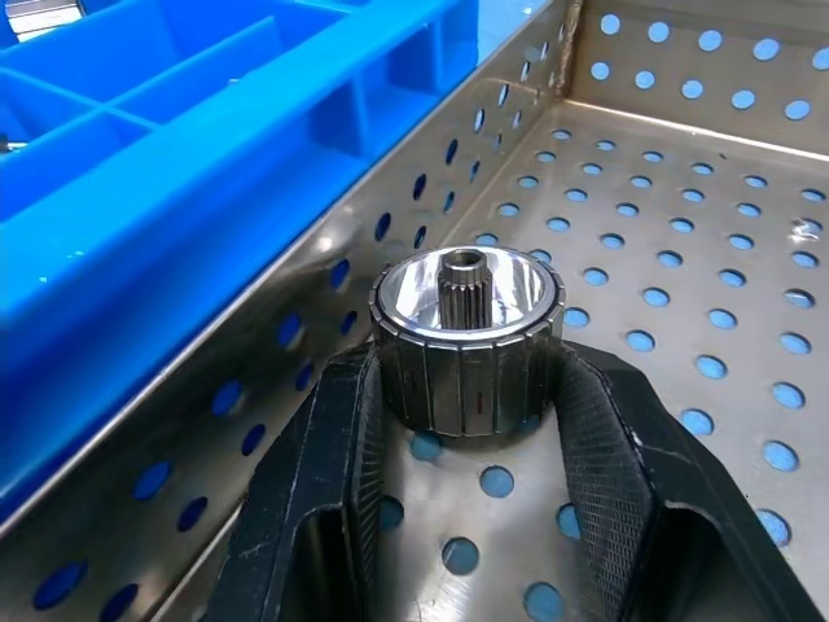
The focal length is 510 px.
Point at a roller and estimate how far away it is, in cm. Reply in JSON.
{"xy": [464, 340], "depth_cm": 8.4}
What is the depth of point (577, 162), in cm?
16.4
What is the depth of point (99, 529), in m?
0.068
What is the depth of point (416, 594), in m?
0.085
